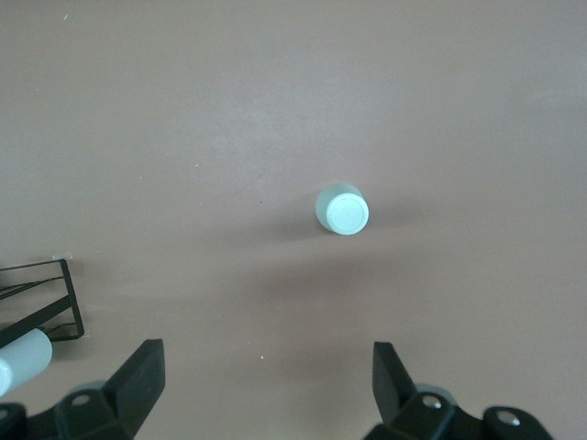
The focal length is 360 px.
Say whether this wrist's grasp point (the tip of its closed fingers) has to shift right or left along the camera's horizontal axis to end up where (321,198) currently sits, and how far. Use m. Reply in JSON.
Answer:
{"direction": "right", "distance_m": 0.049}

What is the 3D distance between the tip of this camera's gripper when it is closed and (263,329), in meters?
0.43

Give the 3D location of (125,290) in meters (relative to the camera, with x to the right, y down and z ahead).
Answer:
(-0.273, 0.110, 0.564)

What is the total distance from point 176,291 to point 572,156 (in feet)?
2.14

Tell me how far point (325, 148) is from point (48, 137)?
41.7cm

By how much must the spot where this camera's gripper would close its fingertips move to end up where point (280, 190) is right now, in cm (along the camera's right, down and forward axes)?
(-1.3, -10.7, 38.0)

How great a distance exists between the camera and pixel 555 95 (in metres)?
0.53

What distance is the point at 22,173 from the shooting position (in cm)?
53.6

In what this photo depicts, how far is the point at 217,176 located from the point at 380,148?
0.25 meters

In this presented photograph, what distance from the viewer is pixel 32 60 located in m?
0.51

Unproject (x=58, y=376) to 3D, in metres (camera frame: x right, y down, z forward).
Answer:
(-0.396, 0.258, 0.585)

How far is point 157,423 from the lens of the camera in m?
0.60

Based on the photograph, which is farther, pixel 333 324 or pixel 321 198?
pixel 333 324

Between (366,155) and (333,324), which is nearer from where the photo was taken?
(366,155)

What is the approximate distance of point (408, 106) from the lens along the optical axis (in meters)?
0.53

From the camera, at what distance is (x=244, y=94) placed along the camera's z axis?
523mm

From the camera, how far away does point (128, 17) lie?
1.659ft

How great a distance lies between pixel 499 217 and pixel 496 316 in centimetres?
16.5

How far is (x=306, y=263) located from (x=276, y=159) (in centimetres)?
16.9

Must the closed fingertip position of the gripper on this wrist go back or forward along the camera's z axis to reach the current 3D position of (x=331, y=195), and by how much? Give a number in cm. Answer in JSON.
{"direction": "forward", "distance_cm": 32.5}

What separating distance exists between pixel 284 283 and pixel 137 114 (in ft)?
1.12

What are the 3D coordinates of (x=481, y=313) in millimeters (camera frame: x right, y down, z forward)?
(305, 150, 577)

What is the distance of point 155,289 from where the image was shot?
0.56 meters

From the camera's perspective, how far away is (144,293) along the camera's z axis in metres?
0.57

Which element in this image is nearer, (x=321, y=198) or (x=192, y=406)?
(x=321, y=198)
